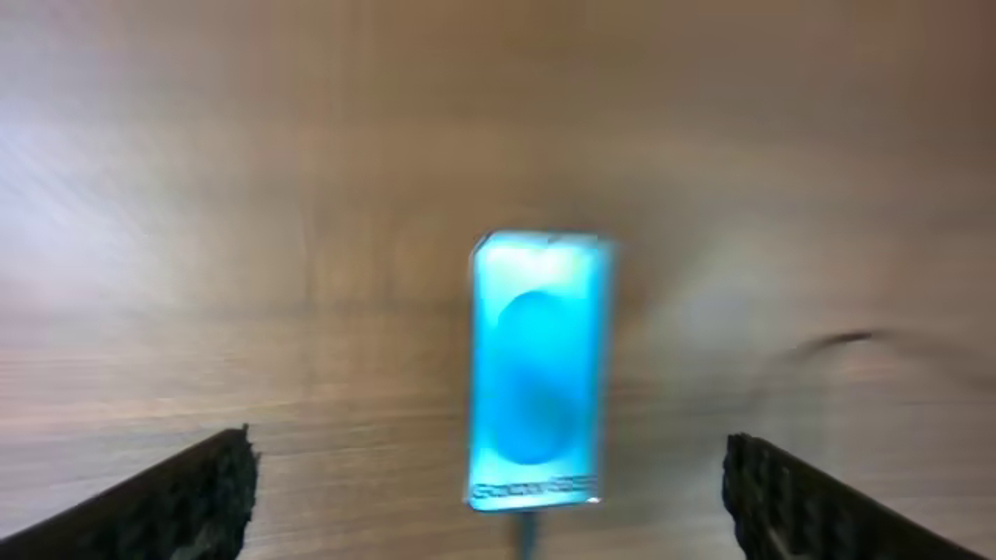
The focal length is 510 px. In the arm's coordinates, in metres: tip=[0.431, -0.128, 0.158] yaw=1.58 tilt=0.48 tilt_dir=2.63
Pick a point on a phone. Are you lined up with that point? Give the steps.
Phone: pixel (540, 273)
Spot straight below the gripper: (413, 332)
Error right in the image ≈ 0.065 m
Error up in the image ≈ 0.030 m
Image right, in the arm's axes = (cos(yaw), sin(yaw)) = (cos(1.58), sin(1.58)) = (-0.009, 1.000)
Image up, in the arm's axes = (-sin(yaw), cos(yaw)) = (-1.000, -0.009)
Move = error right × image right + error up × image up = 0.065 × (-0.009, 1.000) + 0.030 × (-1.000, -0.009) = (-0.031, 0.065) m
New position = tip + move = (0.431, -0.128) + (-0.031, 0.065) = (0.400, -0.063) m
Distance to move = √((-0.031)² + 0.065²) = 0.072 m
Lined up (within 0.02 m)? 0.072 ≥ 0.02, so no
